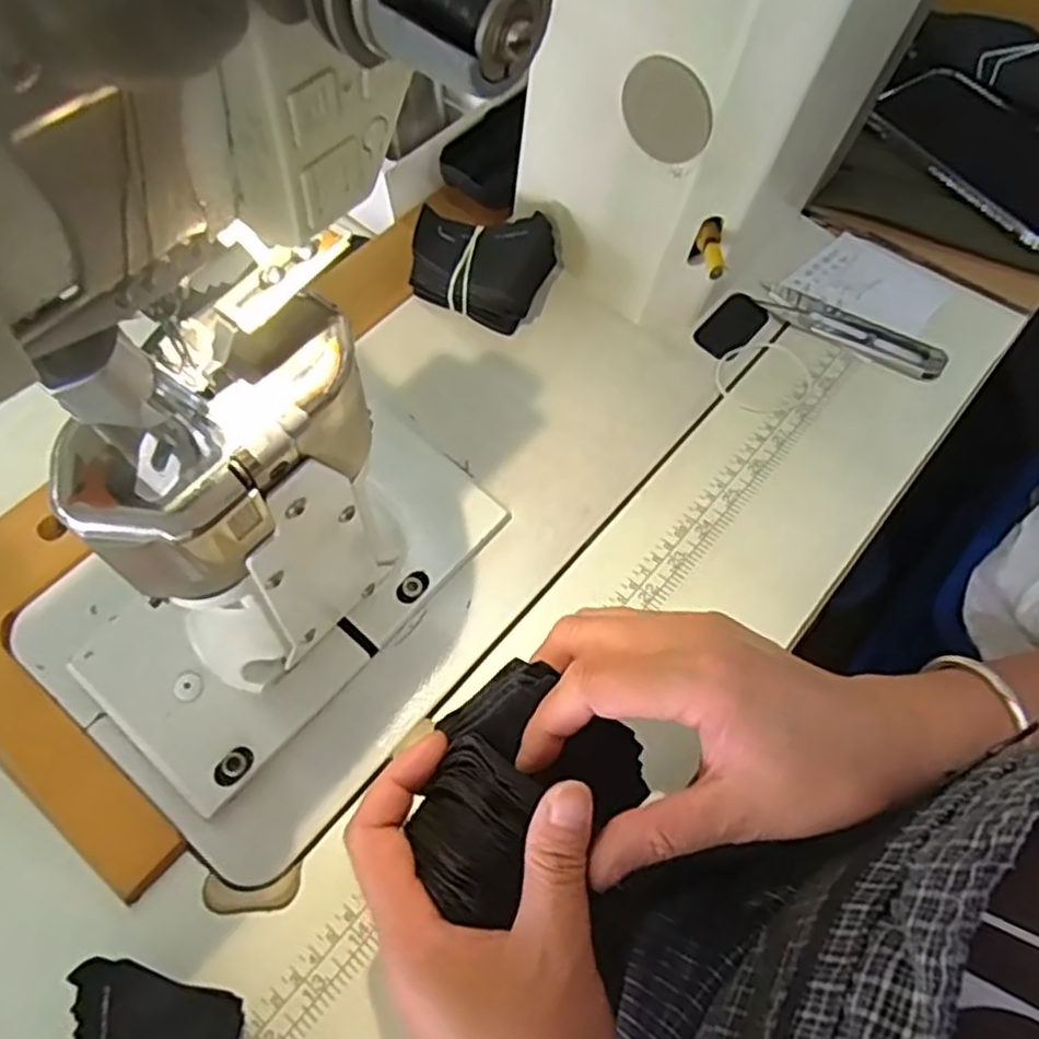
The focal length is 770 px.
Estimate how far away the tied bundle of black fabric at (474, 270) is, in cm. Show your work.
Edge pixels: (411, 267), (557, 267)
Actual span: about 8.5 cm
Apparent span = 557 - 411 = 146 px
Depth = focal length * actual span / apparent span = 770 * 8.5 / 146 = 44.8 cm
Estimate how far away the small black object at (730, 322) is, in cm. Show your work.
Edge pixels: (706, 352), (756, 301)
Actual span: about 4.4 cm
Apparent span = sqrt((756 - 706)^2 + (352 - 301)^2) = 71 px
Depth = focal length * actual span / apparent span = 770 * 4.4 / 71 = 47.7 cm
